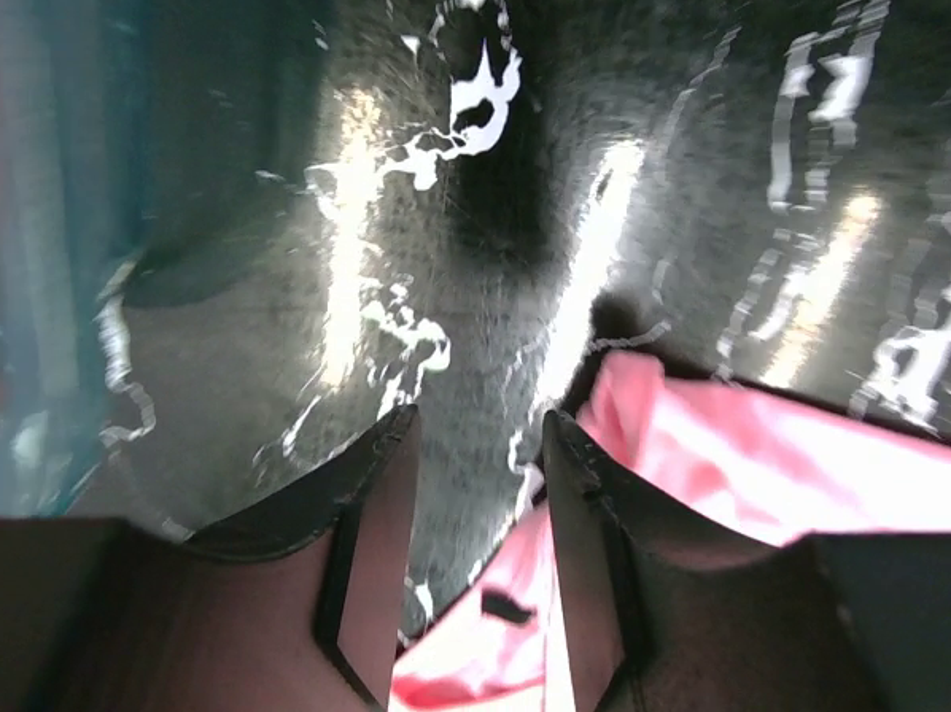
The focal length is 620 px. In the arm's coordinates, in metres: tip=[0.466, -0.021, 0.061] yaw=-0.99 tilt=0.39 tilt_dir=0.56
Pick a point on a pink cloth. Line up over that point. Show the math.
Pink cloth: at (775, 468)
Where the gripper would land: (481, 335)
Error right in the image ~ 0.094 m
Error up in the image ~ -0.039 m
Image right, in the arm's axes = (cos(yaw), sin(yaw)) = (cos(-0.99), sin(-0.99)) = (0.549, -0.836)
Image up, in the arm's axes = (-sin(yaw), cos(yaw)) = (0.836, 0.549)
Move = error right * image right + error up * image up = 0.094 * (0.549, -0.836) + (-0.039) * (0.836, 0.549) = (0.019, -0.100) m
New position = tip + move = (0.466, -0.021) + (0.019, -0.100) = (0.485, -0.121) m
Distance to move = sqrt(0.019**2 + (-0.100)**2) = 0.102 m
Lined up before the move (within 0.02 m)? 0.102 >= 0.02, so no
